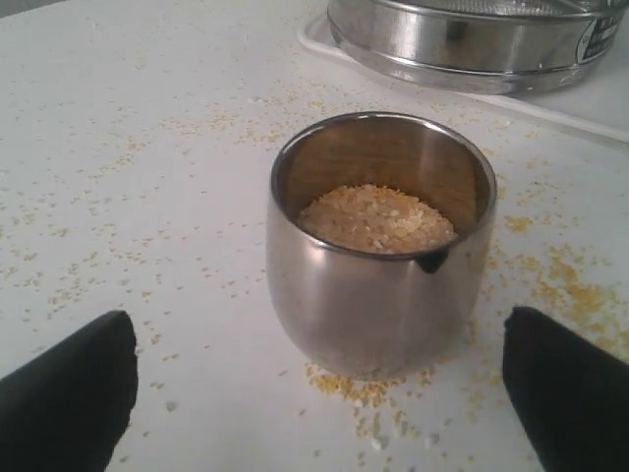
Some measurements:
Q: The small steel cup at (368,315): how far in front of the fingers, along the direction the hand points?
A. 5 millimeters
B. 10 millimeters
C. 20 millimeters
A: C
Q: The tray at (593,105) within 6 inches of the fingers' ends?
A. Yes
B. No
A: B
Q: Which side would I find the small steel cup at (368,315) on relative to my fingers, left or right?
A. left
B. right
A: B
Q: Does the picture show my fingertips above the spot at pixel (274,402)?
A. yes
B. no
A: A
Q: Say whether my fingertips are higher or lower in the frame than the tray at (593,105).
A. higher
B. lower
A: B
